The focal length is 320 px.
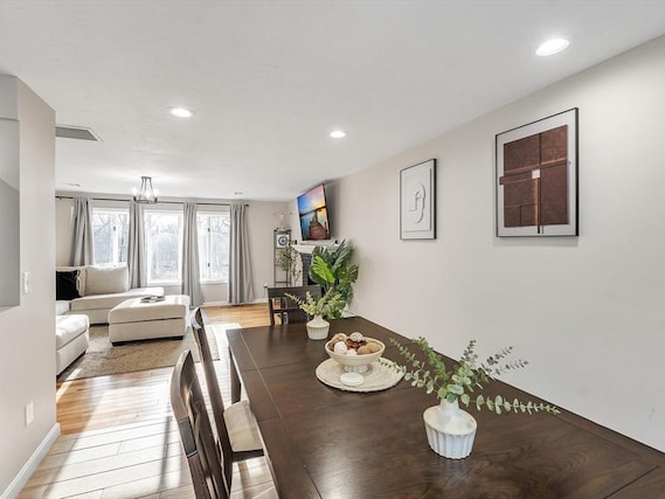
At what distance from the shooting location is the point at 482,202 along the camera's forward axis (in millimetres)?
2465

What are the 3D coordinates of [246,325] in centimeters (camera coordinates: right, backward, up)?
(-144, -538, -126)

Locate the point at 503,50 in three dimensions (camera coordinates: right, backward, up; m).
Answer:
(0.84, -1.61, 0.98)

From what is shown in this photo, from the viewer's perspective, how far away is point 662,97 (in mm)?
1526

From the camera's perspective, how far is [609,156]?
1717 mm

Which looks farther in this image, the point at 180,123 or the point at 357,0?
the point at 180,123

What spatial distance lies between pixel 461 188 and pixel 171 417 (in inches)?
118

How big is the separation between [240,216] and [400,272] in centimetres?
462

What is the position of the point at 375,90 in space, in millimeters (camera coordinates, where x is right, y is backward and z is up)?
(268, -2033, 995)

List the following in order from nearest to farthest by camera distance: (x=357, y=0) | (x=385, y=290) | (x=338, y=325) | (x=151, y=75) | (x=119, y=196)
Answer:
1. (x=357, y=0)
2. (x=151, y=75)
3. (x=338, y=325)
4. (x=385, y=290)
5. (x=119, y=196)

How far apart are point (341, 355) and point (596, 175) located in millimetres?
1666

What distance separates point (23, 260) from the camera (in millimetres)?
1860

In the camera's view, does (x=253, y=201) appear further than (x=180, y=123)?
Yes

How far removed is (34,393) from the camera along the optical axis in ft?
6.50

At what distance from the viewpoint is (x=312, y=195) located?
521 centimetres

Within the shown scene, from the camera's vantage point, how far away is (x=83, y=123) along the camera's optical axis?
2517 millimetres

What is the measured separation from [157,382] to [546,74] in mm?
3980

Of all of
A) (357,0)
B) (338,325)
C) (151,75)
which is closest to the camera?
(357,0)

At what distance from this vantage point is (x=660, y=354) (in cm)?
153

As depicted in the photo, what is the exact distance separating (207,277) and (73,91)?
17.6 feet

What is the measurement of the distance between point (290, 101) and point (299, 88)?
0.20 m

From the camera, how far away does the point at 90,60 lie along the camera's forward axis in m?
1.67
